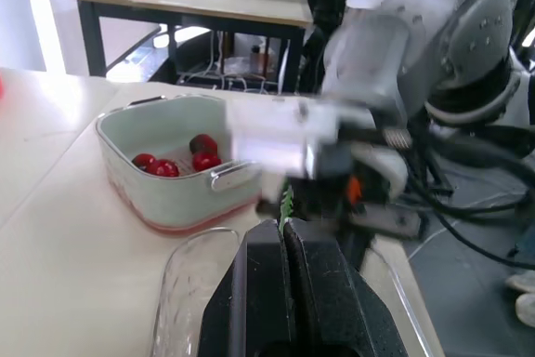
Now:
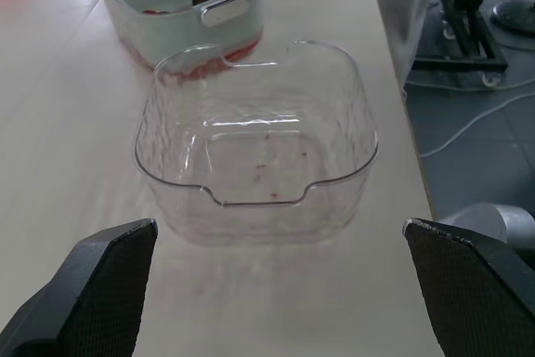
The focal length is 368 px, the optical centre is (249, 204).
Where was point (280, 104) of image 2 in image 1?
hidden
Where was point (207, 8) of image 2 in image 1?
[218, 175]
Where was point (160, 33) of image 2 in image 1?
[163, 194]
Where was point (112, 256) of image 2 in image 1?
on the gripper
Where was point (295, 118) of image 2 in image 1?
hidden
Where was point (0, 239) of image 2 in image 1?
out of view
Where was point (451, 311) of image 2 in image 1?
on the gripper
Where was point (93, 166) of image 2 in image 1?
out of view
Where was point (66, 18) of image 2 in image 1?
[48, 143]
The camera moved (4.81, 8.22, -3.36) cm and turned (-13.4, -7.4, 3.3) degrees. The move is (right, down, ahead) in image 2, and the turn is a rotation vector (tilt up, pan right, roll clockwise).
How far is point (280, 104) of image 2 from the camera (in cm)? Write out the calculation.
In image 1: hidden, so can't triangulate
Depth by eye ≈ 35.0 cm
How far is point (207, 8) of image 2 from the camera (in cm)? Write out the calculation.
In image 1: (218, 175)
Lens distortion: small
Corrected for the turn = (218, 175) rotated by (13.4, 7.4, -3.3) degrees = (261, 86)
Parallax in y = 86 - 8 = 78 px
Pixels from centre = 86 - 204 = -118 px
Depth = (focal length · move down - pixels from centre · move ahead) / parallax = (368 · 8.22 - (-118) · (-3.36)) / 78 = (3024.96 - 396.48) / 78 = 2628.48 / 78 = 33.7 cm
